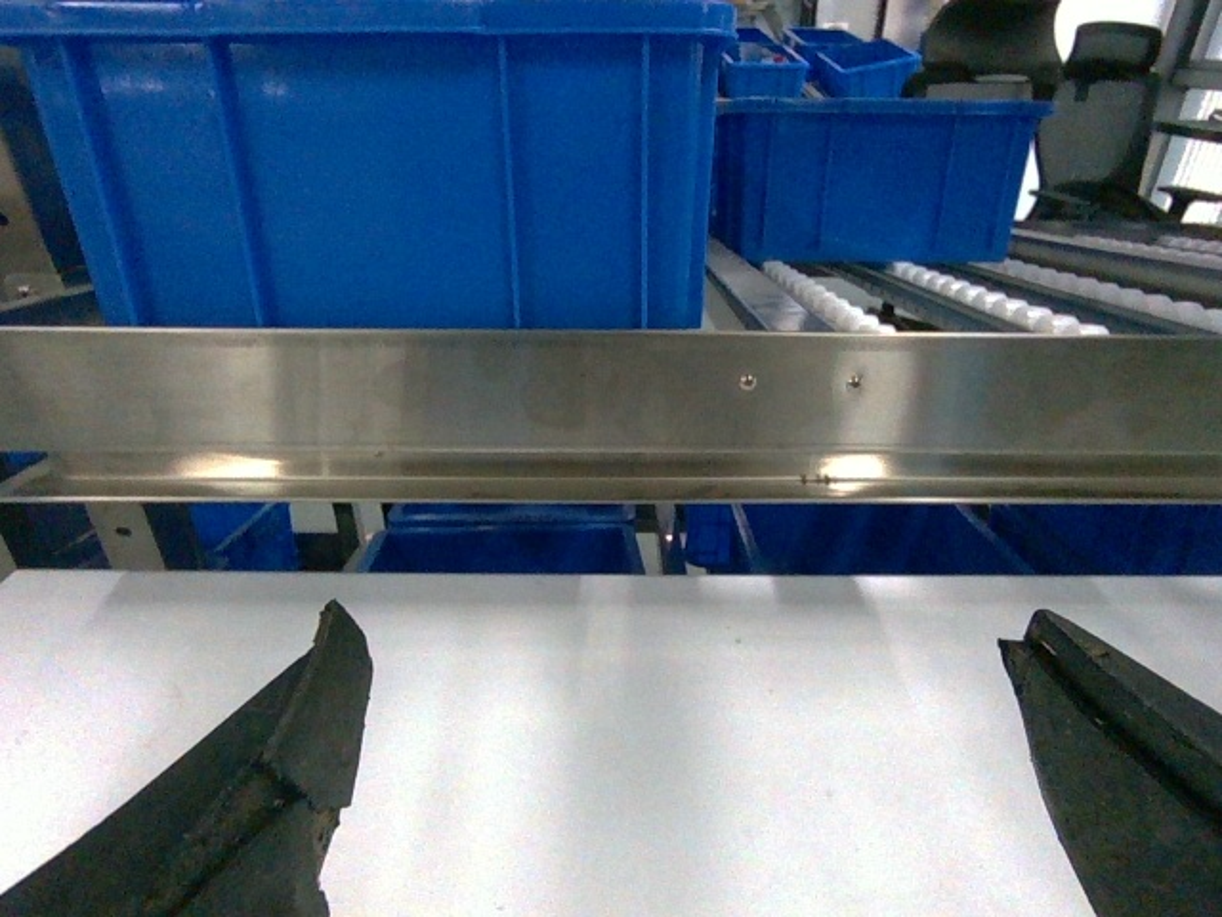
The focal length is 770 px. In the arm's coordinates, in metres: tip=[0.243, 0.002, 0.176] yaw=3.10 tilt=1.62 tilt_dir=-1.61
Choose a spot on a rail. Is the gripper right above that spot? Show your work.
Rail: pixel (611, 411)
Where the gripper would land: below the image
Offset right in the image ≈ -0.019 m
Offset up in the image ≈ 0.305 m
Image right, in the arm's axes = (cos(yaw), sin(yaw)) = (cos(3.10), sin(3.10)) = (-0.999, 0.042)
Image up, in the arm's axes = (-sin(yaw), cos(yaw)) = (-0.042, -0.999)
Move = offset right × image right + offset up × image up = -0.019 × (-0.999, 0.042) + 0.305 × (-0.042, -0.999) = (0.006, -0.305) m
New position = tip + move = (0.243, 0.002) + (0.006, -0.305) = (0.249, -0.303) m
Length of the move = √(0.006² + (-0.305)²) = 0.305 m
Lined up (within 0.02 m)? 0.305 ≥ 0.02, so no
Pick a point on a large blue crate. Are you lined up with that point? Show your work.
Large blue crate: pixel (384, 161)
Where the gripper would land: below the image
Offset right in the image ≈ -0.128 m
Offset up in the image ≈ 0.324 m
Image right, in the arm's axes = (cos(yaw), sin(yaw)) = (cos(3.10), sin(3.10)) = (-0.999, 0.042)
Image up, in the arm's axes = (-sin(yaw), cos(yaw)) = (-0.042, -0.999)
Move = offset right × image right + offset up × image up = -0.128 × (-0.999, 0.042) + 0.324 × (-0.042, -0.999) = (0.114, -0.329) m
New position = tip + move = (0.243, 0.002) + (0.114, -0.329) = (0.357, -0.327) m
Length of the move = √(0.114² + (-0.329)²) = 0.348 m
Lined up (within 0.02 m)? 0.348 ≥ 0.02, so no
